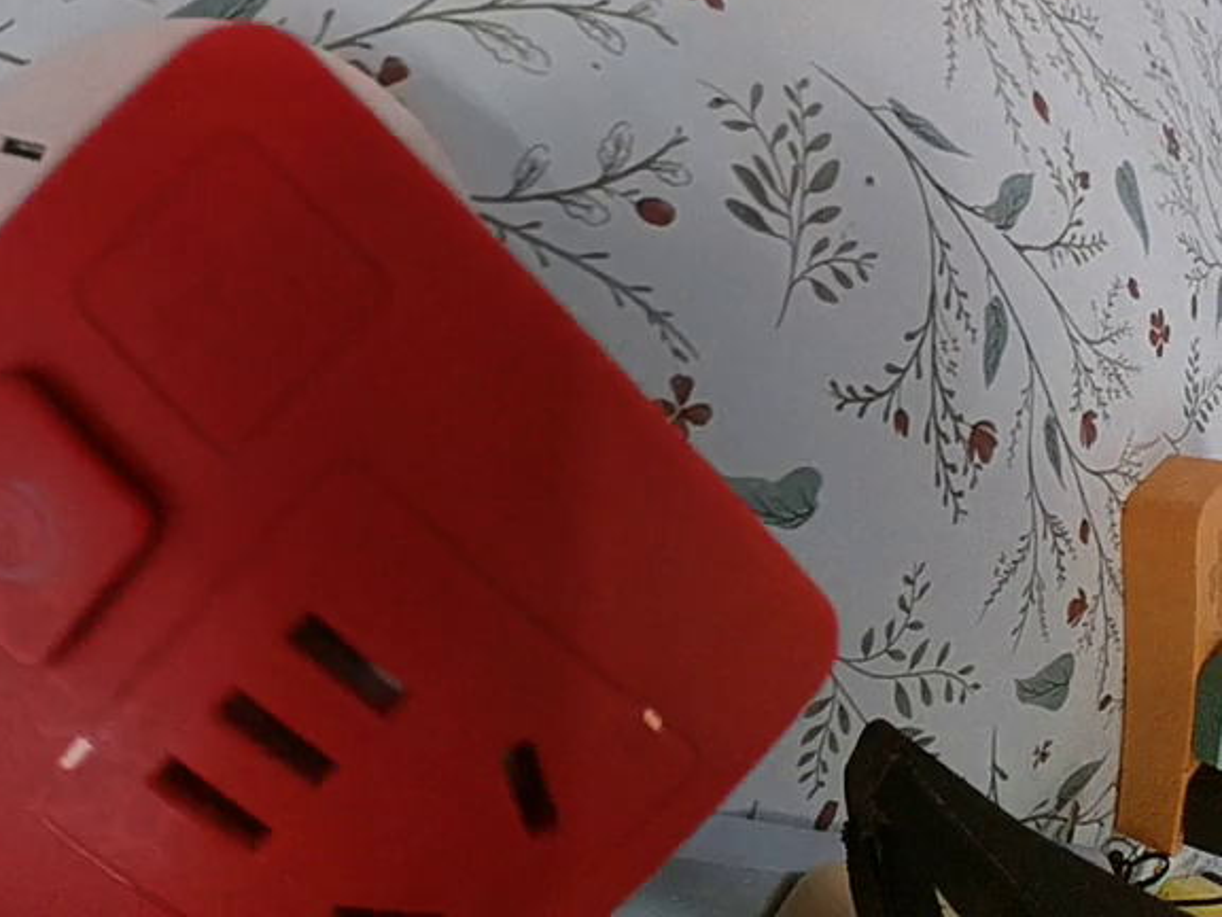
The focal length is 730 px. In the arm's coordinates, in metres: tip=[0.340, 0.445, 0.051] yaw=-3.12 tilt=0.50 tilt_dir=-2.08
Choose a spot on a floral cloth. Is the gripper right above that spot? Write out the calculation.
Floral cloth: at (866, 164)
Where the gripper would land: (500, 683)
Error right in the image ≈ 0.087 m
Error up in the image ≈ 0.105 m
Image right, in the arm's axes = (cos(yaw), sin(yaw)) = (cos(-3.12), sin(-3.12)) = (-1.000, -0.022)
Image up, in the arm's axes = (-sin(yaw), cos(yaw)) = (0.022, -1.000)
Move = error right × image right + error up × image up = 0.087 × (-1.000, -0.022) + 0.105 × (0.022, -1.000) = (-0.085, -0.107) m
Goal = tip + move = (0.340, 0.445) + (-0.085, -0.107) = (0.255, 0.338) m
Distance to move = √((-0.085)² + (-0.107)²) = 0.137 m
Lined up (within 0.02 m)? 0.137 ≥ 0.02, so no
